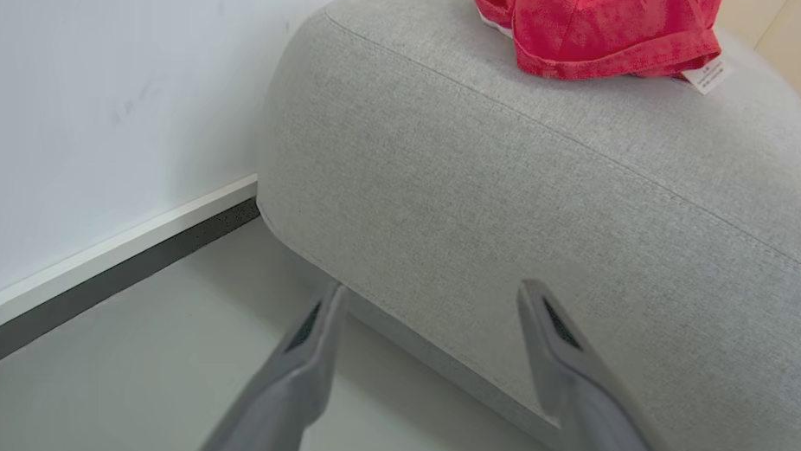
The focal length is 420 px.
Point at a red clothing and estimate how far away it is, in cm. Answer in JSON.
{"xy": [593, 8], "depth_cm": 27.6}
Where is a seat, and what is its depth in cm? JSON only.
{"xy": [602, 215], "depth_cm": 28.1}
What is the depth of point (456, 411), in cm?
46.6
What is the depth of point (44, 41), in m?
0.295
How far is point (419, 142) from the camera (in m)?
0.315
